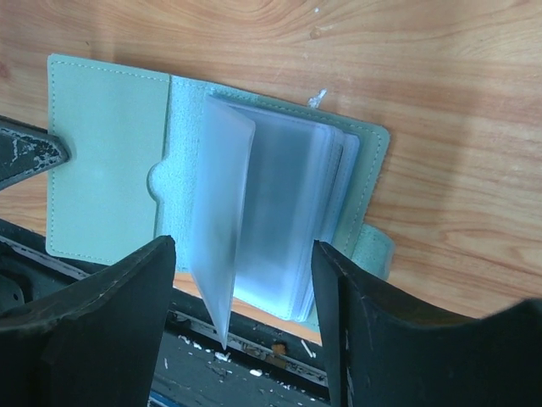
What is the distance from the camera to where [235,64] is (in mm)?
162

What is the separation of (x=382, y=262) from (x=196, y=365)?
0.146 meters

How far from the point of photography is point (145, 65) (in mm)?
181

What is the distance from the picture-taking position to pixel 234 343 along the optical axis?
0.229 meters

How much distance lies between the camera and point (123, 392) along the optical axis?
0.091 meters

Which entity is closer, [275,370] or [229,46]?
[229,46]

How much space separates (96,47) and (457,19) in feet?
0.564

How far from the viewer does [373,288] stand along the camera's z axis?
3.66 inches

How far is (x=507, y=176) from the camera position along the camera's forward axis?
13.2cm

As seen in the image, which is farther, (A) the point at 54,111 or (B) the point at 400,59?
(A) the point at 54,111

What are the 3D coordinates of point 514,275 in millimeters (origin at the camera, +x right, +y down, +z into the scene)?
(92, 27, 140)

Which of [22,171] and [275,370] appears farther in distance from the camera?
[275,370]

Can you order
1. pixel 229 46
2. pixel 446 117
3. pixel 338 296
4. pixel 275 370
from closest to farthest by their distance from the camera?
pixel 338 296, pixel 446 117, pixel 229 46, pixel 275 370

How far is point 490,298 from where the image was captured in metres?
0.146

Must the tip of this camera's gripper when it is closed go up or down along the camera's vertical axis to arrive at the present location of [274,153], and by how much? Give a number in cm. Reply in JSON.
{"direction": "up", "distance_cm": 3.8}

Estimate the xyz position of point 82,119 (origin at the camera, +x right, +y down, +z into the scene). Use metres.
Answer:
(-0.091, -0.040, 0.170)

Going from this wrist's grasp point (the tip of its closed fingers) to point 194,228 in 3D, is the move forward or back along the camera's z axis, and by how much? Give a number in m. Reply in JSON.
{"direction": "forward", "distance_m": 0.032}

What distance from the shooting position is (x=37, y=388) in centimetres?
5.9

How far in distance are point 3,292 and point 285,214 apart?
0.281 metres

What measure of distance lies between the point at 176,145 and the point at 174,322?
0.430ft

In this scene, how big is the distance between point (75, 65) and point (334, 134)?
4.79 inches

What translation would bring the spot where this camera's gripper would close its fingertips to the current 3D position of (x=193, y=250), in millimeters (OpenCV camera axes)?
(-27, 7, 34)

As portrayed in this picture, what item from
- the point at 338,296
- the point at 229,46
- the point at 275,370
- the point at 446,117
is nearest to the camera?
the point at 338,296

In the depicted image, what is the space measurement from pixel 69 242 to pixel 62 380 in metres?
0.144

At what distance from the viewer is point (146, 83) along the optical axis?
0.164 m

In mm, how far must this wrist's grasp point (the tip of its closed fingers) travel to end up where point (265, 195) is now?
23

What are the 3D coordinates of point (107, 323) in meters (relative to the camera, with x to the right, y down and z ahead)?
(-0.037, 0.027, 0.081)
